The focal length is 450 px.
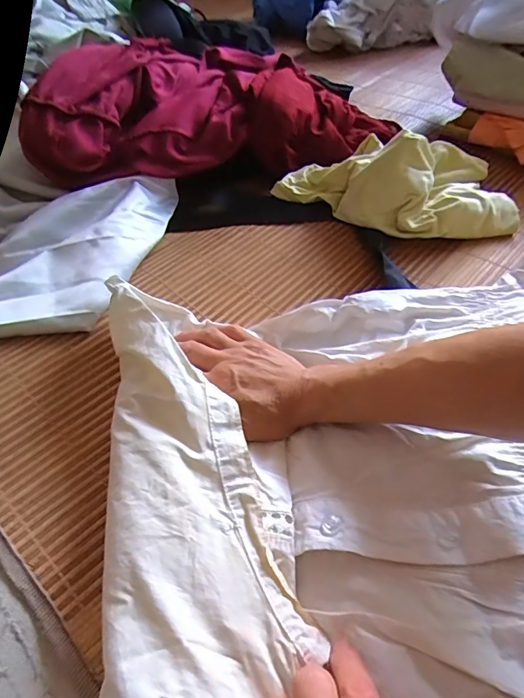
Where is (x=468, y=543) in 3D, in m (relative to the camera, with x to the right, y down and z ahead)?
(0.131, 0.124, 0.286)

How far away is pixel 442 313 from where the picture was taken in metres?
0.41

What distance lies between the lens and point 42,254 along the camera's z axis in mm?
459

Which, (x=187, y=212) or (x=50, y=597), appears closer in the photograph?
(x=50, y=597)

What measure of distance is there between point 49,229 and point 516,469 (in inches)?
19.19

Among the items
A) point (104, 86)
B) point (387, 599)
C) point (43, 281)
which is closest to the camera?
point (387, 599)

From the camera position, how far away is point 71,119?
18.69 inches

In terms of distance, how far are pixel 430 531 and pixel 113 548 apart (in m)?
0.20

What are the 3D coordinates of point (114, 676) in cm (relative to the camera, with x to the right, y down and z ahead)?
(-7.6, 16.8, 23.1)

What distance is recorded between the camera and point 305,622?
263mm

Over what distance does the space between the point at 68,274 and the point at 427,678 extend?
16.88 inches

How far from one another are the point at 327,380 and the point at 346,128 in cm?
41.6

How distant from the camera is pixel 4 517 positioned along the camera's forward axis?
1.036ft

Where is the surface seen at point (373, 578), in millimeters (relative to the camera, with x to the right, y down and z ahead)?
(68, 139, 273)

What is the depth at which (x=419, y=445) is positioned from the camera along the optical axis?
33.0 centimetres

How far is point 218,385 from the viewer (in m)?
0.35

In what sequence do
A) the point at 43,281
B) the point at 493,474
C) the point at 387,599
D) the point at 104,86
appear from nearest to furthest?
1. the point at 387,599
2. the point at 493,474
3. the point at 43,281
4. the point at 104,86

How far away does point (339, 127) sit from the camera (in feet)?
1.93

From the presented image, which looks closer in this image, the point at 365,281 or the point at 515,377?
the point at 515,377

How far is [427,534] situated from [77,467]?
256 mm

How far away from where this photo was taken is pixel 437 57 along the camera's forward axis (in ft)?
2.74

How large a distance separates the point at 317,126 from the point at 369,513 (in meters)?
0.48
